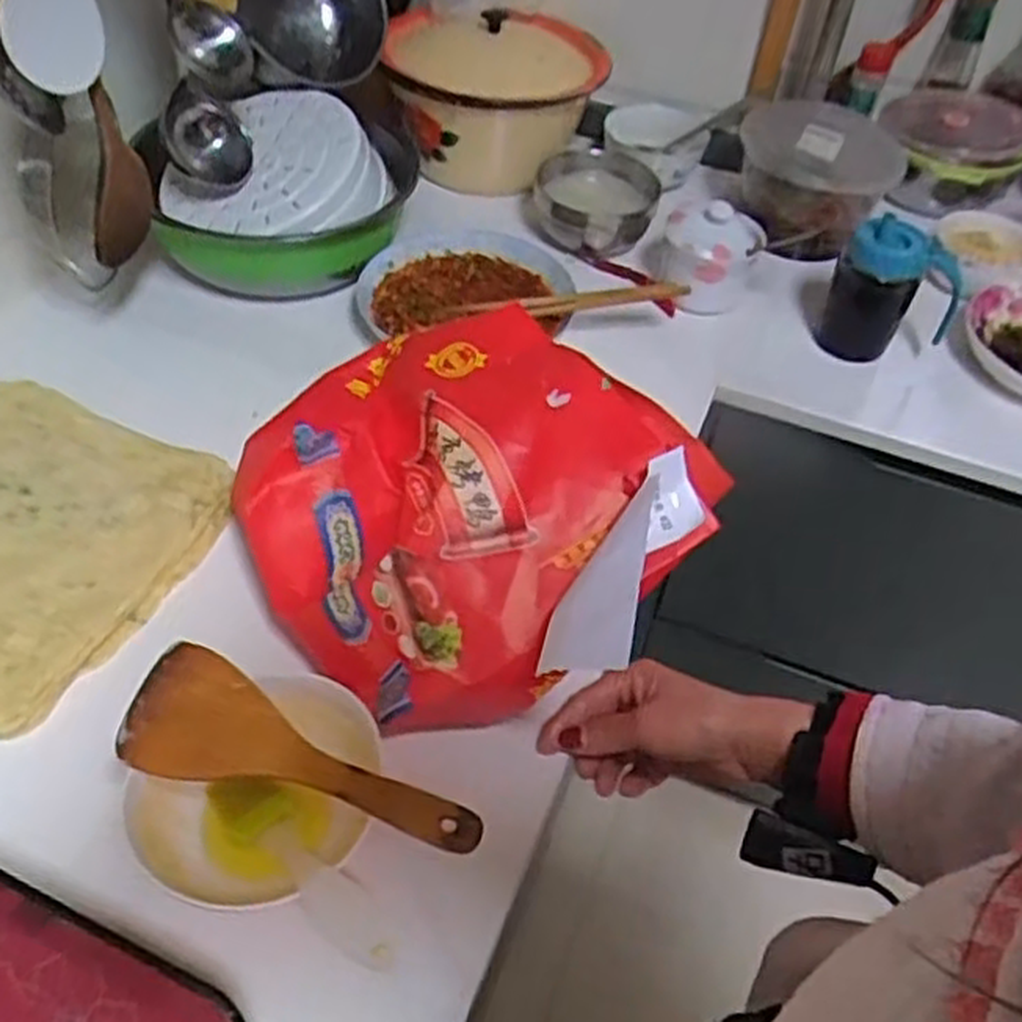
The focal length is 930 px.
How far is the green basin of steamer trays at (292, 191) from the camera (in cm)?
89.1
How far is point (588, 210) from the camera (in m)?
0.956
